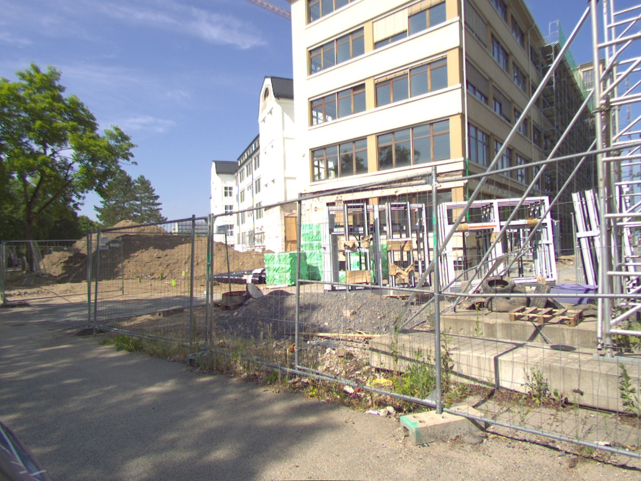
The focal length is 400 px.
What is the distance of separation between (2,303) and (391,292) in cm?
1286

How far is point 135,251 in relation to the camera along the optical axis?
2281 centimetres

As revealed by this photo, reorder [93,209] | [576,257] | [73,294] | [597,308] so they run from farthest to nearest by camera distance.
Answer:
[93,209], [73,294], [576,257], [597,308]

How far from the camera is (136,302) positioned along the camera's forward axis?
43.3ft

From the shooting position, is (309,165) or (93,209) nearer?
(309,165)

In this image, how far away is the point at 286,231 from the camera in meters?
43.2

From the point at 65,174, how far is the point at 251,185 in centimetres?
4524

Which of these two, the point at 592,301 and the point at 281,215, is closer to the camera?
the point at 592,301

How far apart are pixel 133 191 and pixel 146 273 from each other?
2581 inches

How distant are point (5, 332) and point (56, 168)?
18739mm

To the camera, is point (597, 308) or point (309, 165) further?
point (309, 165)

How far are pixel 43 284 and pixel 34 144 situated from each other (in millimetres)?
7313

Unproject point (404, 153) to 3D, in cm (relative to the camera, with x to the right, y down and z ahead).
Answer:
(748, -753, 3556)

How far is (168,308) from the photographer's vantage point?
36.3 ft

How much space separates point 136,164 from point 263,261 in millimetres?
11146

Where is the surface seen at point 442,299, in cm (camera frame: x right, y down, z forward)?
(325, 152, 1066)

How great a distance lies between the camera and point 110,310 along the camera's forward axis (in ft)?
37.1

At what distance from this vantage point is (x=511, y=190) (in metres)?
31.9

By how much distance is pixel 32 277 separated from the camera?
21147 millimetres

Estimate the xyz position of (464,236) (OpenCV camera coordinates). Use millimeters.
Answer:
(3907, -110, 10780)

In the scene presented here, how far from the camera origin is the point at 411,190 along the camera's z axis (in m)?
25.2

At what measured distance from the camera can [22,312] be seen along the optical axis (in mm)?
11454

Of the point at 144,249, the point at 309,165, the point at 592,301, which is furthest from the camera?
the point at 309,165
